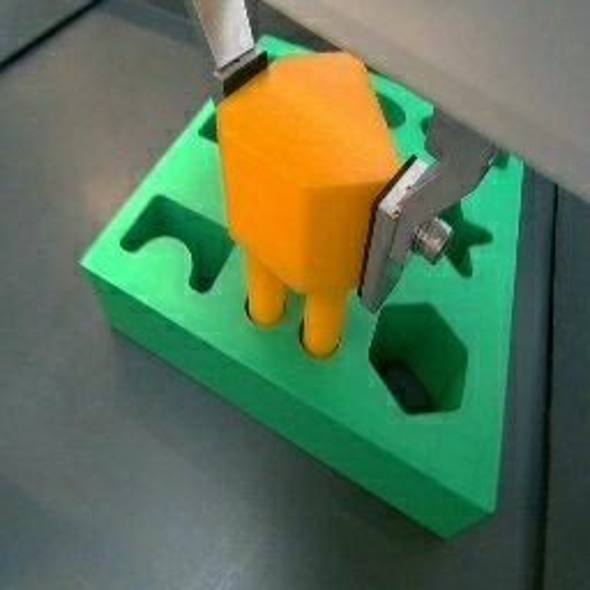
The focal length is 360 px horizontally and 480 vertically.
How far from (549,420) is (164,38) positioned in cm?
45.3

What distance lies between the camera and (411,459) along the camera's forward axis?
0.161m

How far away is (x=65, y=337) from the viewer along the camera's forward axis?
23.4cm

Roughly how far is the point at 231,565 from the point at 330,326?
0.345 ft

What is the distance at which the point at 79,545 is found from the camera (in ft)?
0.597

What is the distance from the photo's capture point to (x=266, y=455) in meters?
0.206

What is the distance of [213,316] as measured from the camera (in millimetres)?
189

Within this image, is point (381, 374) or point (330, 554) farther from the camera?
point (381, 374)

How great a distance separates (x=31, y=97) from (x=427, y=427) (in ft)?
1.345

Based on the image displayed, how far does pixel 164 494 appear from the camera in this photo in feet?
0.638

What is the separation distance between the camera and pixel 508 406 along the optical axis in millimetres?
227

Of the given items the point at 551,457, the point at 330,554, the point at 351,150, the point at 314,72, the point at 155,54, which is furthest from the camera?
the point at 155,54

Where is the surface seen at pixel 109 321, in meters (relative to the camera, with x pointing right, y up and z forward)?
(-0.118, -0.013, 0.236)

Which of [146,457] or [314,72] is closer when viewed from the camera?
[314,72]

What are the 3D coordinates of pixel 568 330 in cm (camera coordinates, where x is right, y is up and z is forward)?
(18.7, -1.8, 23.8)

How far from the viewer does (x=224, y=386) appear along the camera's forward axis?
207 millimetres

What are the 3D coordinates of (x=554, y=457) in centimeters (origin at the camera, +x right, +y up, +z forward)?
(15.3, -7.0, 20.5)

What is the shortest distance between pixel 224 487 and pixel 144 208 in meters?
0.134

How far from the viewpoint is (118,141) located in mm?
323

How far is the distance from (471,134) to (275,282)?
10.0 cm

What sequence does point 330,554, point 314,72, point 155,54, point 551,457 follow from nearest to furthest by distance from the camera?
point 314,72
point 330,554
point 551,457
point 155,54

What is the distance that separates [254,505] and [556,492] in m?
0.165

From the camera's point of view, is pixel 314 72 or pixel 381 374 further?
pixel 381 374
